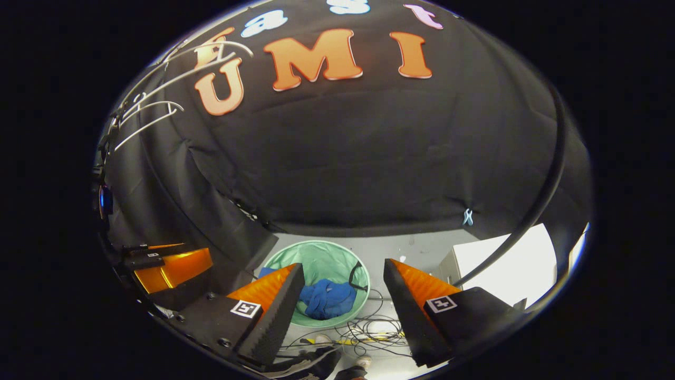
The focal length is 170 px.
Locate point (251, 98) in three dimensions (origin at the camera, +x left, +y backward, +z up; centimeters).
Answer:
(37.7, -54.5, 46.2)

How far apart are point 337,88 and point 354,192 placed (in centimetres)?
59.5

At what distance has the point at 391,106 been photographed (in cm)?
56.5

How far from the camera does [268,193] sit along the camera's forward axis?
37.63 inches

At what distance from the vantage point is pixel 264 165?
31.84 inches

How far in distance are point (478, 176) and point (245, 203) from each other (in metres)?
1.48

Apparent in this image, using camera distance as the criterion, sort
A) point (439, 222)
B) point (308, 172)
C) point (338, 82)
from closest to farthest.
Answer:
point (338, 82)
point (308, 172)
point (439, 222)

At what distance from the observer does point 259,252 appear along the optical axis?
1.18m

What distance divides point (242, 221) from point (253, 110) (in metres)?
0.91

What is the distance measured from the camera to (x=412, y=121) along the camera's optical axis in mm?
596

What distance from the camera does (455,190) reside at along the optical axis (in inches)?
32.53

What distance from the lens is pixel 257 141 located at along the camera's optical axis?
0.71 m

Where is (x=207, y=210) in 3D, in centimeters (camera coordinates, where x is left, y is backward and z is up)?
(91.1, -89.9, -13.4)

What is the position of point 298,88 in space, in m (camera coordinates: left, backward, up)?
(0.159, -0.527, 0.467)

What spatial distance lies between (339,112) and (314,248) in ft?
2.04

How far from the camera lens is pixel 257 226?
1201 millimetres

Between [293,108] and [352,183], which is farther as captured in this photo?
[352,183]

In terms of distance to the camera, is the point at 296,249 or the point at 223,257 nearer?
the point at 296,249

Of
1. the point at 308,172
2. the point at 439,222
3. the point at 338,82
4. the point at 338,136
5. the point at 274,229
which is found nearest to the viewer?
the point at 338,82

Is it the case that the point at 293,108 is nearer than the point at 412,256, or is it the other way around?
the point at 293,108

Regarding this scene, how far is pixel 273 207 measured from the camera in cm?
104.8

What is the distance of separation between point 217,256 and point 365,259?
1052 millimetres

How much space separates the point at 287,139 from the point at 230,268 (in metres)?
1.07
